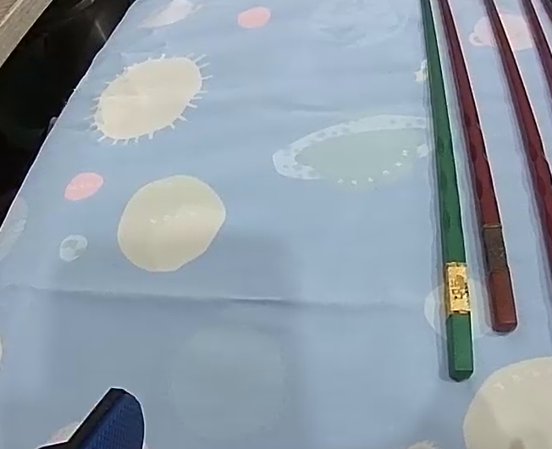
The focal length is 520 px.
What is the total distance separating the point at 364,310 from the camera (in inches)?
6.75

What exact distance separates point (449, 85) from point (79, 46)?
0.449 m

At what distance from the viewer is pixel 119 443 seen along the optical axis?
0.104 metres

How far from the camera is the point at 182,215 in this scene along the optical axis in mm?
214

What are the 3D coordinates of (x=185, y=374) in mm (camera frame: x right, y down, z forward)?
(-32, 51, 172)

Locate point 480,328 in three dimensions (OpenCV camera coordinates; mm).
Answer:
(66, 34, 158)

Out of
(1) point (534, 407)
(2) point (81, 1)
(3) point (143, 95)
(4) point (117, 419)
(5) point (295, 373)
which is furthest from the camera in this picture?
(2) point (81, 1)

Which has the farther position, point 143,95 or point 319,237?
point 143,95

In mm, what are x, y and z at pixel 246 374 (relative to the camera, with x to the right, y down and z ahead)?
(-10, 49, 167)

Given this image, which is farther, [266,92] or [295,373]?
[266,92]

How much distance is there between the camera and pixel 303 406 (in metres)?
0.157

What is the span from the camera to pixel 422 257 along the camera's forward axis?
0.585 ft

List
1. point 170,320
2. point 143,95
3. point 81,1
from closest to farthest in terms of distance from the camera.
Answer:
point 170,320 → point 143,95 → point 81,1

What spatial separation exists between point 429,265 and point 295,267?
1.88 inches

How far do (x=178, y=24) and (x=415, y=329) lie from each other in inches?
9.49

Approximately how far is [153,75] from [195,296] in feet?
0.480

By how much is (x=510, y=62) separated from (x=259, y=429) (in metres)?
0.198

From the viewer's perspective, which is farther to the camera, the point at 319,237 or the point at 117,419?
the point at 319,237

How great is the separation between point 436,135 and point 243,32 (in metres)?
0.136

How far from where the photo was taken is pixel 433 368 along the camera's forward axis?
155mm

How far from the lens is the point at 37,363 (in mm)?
187

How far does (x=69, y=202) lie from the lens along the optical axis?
0.769ft

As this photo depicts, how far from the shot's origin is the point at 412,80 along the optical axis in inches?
9.11
